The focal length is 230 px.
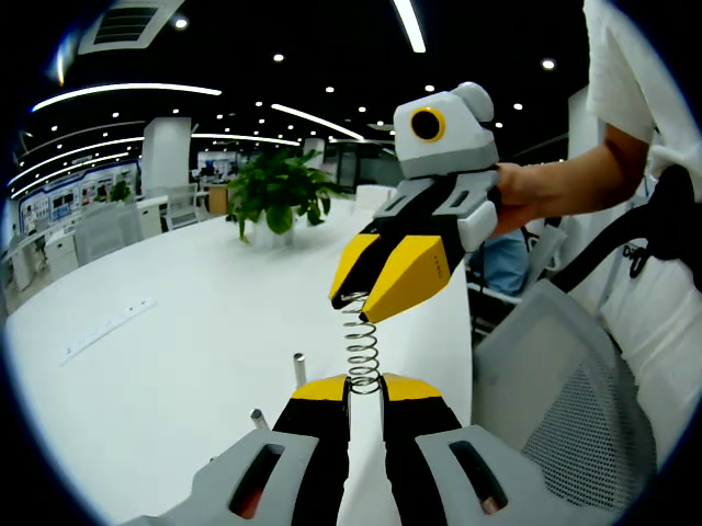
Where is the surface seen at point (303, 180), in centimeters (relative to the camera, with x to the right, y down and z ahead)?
(-15.5, -24.1, 59.6)

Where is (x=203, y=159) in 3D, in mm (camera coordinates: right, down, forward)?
(-3866, -2683, 4339)

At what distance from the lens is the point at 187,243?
0.669 meters

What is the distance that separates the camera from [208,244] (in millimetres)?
674

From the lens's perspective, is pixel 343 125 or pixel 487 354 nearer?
pixel 487 354

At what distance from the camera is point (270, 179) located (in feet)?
1.861

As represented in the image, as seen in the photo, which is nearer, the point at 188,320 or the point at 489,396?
the point at 489,396

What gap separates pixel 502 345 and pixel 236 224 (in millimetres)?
1057

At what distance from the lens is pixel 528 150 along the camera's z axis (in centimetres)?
370.9

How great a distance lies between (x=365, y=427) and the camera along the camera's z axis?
0.208m

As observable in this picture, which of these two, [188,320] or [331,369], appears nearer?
[331,369]

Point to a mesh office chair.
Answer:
(570,407)

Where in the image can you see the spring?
(362, 351)

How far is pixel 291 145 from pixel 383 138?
8.026 feet

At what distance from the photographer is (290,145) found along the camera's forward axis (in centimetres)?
541.8

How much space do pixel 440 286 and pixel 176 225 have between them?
304.2 centimetres

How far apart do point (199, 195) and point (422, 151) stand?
3.161m

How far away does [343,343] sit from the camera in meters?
0.338

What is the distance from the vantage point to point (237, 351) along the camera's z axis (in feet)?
0.945
